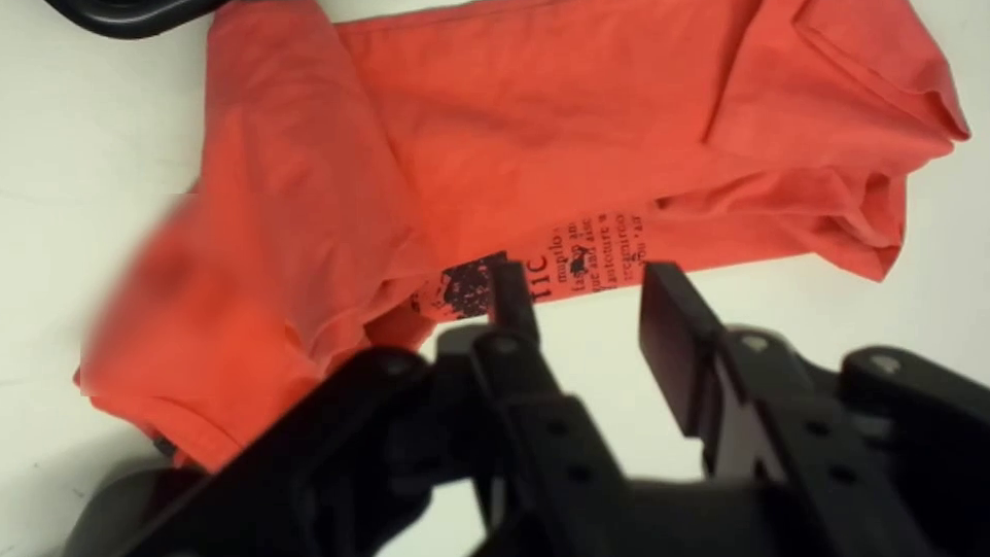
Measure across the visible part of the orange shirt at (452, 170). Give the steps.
Physical size ≈ 39.5 cm
Opposite edges: (134, 261), (930, 35)
Apparent size = sqrt((930 - 134)^2 + (261 - 35)^2) = 827 px
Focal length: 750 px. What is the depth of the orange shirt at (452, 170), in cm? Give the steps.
Distance from the camera = focal length * physical size / apparent size = 750 * 39.5 / 827 = 35.8 cm
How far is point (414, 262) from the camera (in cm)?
32.6
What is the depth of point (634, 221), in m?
0.392
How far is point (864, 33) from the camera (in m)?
0.348
